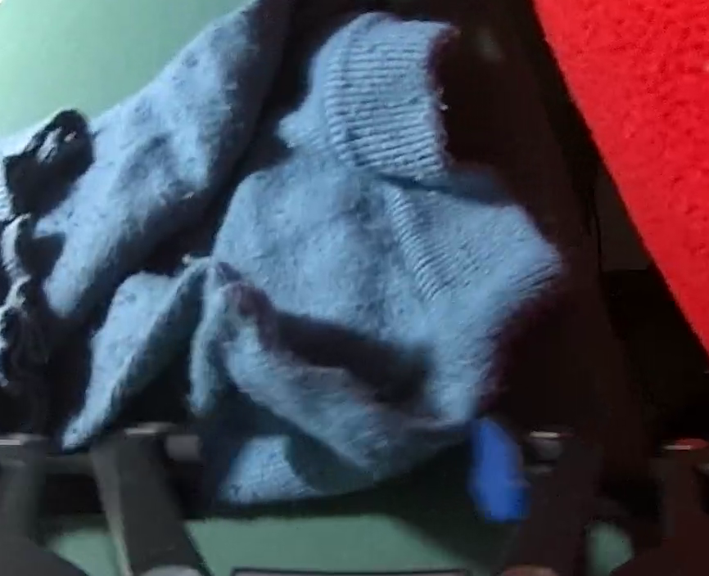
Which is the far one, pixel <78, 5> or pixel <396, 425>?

Pixel <78, 5> lies farther out.

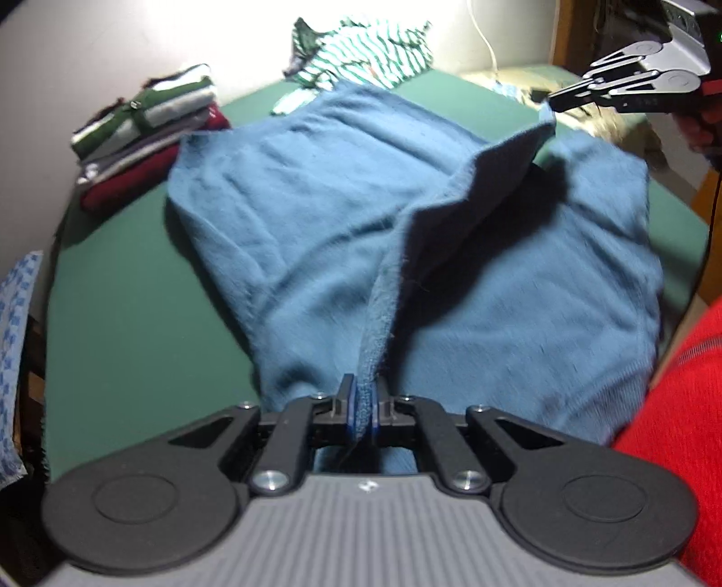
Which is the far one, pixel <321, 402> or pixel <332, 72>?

Pixel <332, 72> lies farther out.

